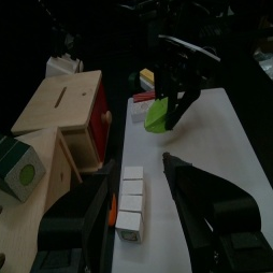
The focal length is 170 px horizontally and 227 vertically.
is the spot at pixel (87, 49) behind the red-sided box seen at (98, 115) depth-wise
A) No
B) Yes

B

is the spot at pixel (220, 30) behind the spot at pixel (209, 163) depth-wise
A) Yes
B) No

A

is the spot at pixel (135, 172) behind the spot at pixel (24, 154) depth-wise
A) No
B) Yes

B

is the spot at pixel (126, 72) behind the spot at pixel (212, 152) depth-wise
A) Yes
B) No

A

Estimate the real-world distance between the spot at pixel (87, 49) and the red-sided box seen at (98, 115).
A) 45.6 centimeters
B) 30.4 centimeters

A

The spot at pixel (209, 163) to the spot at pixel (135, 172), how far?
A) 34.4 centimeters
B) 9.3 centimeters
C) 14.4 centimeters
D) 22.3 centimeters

C

